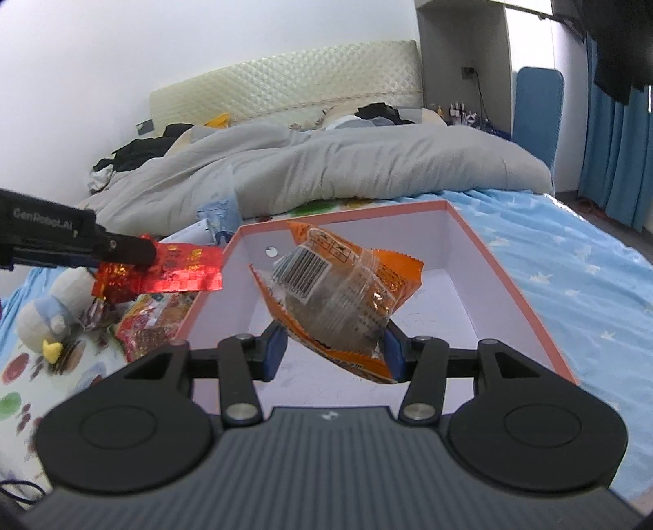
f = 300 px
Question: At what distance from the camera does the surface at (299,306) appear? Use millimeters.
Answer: 127

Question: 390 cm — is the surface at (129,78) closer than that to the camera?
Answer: Yes.

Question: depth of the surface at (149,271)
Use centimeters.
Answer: 17.6

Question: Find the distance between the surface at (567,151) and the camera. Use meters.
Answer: 1.480

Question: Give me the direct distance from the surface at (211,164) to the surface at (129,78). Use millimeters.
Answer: 1720

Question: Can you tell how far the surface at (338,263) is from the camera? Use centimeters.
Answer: 12.8

